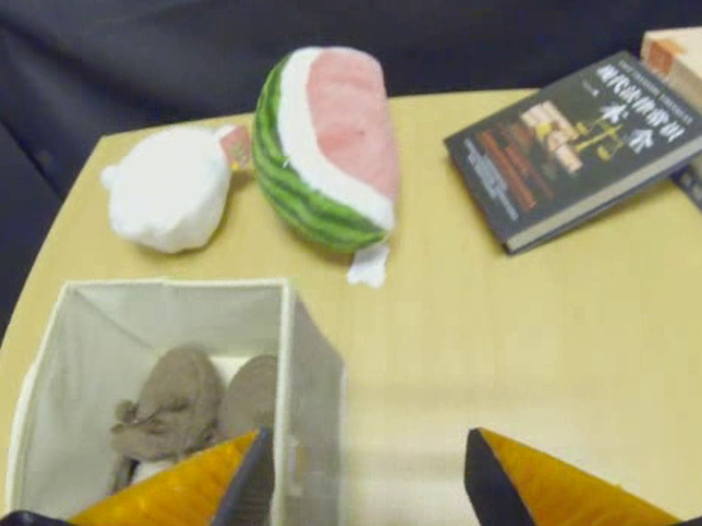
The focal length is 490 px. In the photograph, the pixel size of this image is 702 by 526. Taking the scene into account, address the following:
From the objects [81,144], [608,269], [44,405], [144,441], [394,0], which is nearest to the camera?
[44,405]

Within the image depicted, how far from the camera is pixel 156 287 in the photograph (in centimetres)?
33.4

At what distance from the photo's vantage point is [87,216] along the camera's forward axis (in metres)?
0.630

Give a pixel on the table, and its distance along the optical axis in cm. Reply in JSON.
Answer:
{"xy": [616, 384], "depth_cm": 37.5}

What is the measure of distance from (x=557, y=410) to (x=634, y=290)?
0.165m

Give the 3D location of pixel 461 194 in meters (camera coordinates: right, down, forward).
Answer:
(0.126, -0.089, 0.546)

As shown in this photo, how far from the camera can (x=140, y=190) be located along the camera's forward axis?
0.485 meters

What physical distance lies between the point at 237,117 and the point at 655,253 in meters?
0.622

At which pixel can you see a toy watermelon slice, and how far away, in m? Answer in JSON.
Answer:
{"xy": [328, 149], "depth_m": 0.449}

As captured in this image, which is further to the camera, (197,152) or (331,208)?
(197,152)

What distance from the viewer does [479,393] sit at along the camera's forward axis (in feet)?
1.313

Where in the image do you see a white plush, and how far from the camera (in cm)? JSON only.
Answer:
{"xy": [172, 187], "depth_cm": 48.8}

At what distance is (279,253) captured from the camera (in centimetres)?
53.5

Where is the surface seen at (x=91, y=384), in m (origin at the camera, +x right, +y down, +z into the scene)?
(-0.210, 0.116, 0.344)

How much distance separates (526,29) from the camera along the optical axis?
64.1 cm

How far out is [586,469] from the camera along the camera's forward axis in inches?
13.19

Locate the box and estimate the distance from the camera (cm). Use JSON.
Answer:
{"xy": [313, 460], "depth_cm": 29.0}

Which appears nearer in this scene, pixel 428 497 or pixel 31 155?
pixel 428 497

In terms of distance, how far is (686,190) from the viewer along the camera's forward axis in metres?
0.484

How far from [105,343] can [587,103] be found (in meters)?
0.562

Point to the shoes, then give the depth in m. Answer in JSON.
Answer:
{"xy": [191, 407], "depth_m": 0.364}

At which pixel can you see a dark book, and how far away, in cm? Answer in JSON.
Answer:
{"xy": [573, 144], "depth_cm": 46.3}

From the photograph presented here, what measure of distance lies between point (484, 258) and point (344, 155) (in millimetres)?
185
